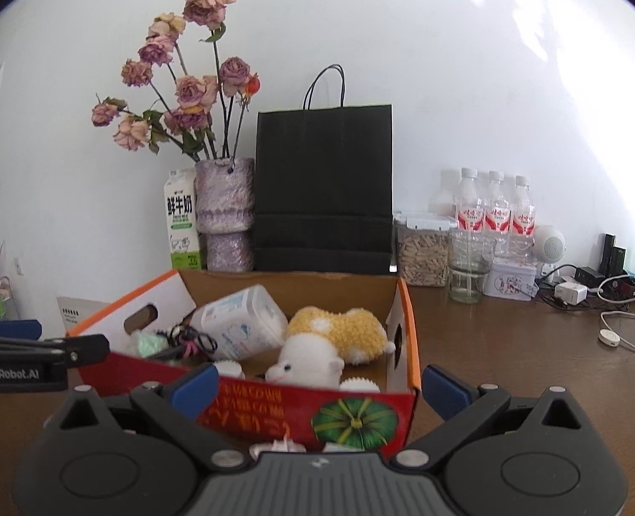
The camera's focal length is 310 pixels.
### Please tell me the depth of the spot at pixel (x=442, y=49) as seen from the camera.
52.5cm

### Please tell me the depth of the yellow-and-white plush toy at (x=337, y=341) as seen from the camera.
29.0cm

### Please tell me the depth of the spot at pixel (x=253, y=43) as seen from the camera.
59.9cm

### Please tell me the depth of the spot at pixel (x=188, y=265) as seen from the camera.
66.3cm

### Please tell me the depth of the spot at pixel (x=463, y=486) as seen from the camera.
4.0cm

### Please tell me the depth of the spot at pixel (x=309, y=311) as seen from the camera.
31.6cm

